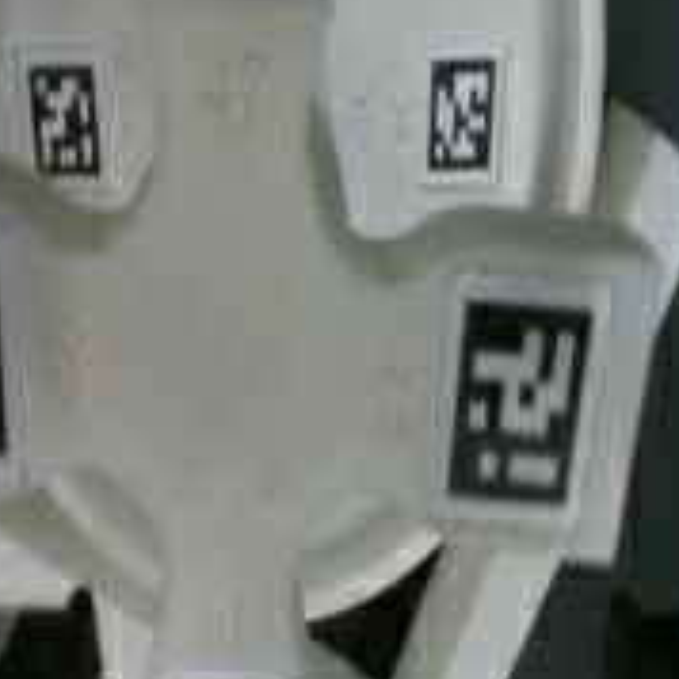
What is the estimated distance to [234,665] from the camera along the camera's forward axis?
104 millimetres

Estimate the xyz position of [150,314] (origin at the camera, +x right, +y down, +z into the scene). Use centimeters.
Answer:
(-2.8, -0.2, 8.8)

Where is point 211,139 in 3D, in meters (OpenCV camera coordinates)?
(-0.018, -0.016, 0.082)

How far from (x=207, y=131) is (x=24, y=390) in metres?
0.04

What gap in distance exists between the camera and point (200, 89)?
3.19 inches

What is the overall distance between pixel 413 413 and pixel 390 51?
0.349 feet

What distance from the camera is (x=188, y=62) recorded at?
0.08 metres

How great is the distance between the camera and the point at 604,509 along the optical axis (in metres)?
0.10

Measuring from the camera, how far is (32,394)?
0.09m

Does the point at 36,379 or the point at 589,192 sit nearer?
the point at 36,379

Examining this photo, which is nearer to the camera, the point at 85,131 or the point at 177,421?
the point at 177,421

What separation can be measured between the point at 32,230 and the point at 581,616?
0.23 m

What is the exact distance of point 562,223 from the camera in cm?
9.5

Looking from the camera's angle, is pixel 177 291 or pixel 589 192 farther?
pixel 589 192

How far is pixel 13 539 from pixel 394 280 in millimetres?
154

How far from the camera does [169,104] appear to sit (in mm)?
81

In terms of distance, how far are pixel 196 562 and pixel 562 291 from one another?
62 millimetres

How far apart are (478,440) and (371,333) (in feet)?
0.07

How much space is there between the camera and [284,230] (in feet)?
0.28

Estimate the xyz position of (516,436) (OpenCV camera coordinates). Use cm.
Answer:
(2.8, 0.9, 9.8)

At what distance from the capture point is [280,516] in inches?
3.81
